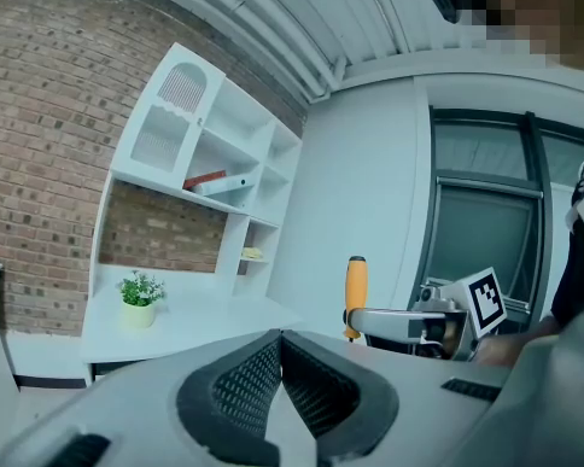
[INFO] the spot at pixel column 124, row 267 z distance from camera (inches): 28.1
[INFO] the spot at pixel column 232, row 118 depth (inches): 41.5
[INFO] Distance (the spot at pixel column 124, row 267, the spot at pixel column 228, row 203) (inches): 27.6
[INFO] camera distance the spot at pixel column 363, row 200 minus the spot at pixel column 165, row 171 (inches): 23.7
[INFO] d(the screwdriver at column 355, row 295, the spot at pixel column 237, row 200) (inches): 39.4
